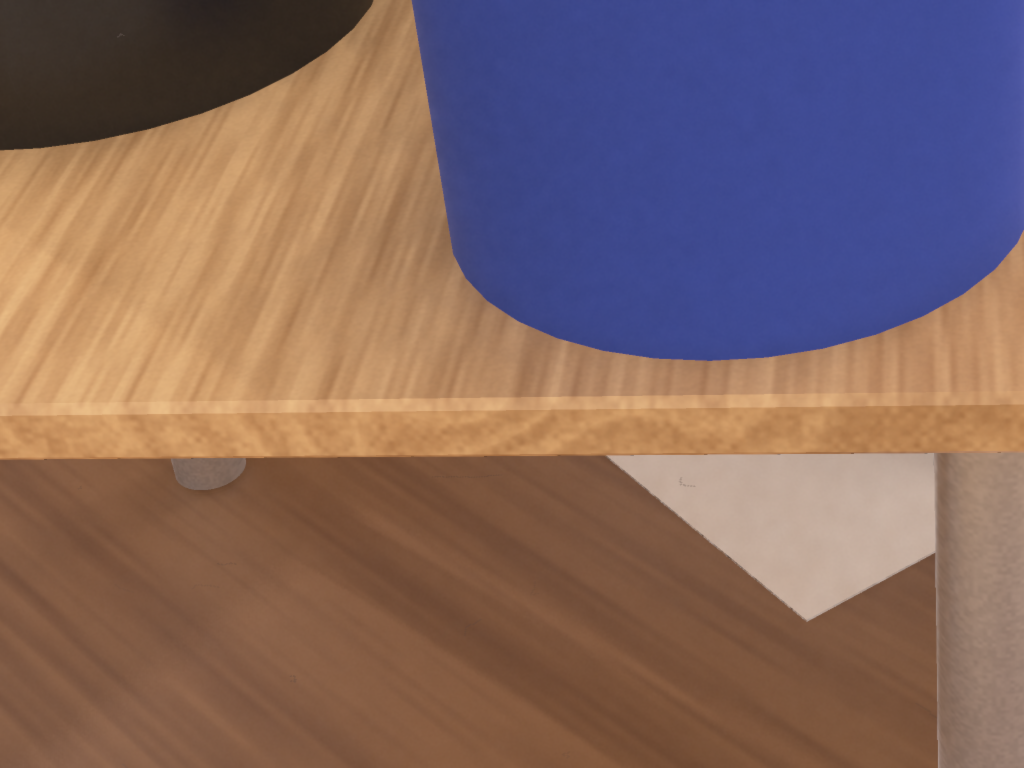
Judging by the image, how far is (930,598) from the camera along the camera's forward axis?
0.400m

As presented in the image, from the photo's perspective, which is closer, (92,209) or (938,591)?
(938,591)

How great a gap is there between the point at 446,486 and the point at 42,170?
175 millimetres

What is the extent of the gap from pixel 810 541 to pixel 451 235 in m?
0.183

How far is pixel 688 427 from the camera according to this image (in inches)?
8.94

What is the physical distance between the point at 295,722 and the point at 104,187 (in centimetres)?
14.4

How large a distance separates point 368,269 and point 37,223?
49 millimetres

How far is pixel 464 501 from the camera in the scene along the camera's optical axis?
1.451ft

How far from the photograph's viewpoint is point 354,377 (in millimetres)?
237

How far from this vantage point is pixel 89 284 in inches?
10.27

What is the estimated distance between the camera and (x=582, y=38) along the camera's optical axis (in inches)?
8.36

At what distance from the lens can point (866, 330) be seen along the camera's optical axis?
0.230 metres

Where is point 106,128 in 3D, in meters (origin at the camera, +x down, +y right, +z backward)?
(-0.035, -0.056, -0.292)

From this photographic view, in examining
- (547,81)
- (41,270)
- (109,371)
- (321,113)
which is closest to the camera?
(547,81)

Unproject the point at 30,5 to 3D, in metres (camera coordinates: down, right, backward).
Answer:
(-0.050, -0.064, -0.281)

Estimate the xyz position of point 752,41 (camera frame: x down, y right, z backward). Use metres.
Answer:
(-0.034, 0.024, -0.208)

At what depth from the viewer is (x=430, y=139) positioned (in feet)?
0.922

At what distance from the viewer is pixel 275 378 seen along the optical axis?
0.782 ft

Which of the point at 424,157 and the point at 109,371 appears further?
the point at 424,157

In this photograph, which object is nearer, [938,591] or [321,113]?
[938,591]

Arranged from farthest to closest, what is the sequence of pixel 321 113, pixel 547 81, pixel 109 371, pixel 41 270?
1. pixel 321 113
2. pixel 41 270
3. pixel 109 371
4. pixel 547 81

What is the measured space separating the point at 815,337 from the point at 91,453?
0.083m

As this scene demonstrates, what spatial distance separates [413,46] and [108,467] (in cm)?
19.2
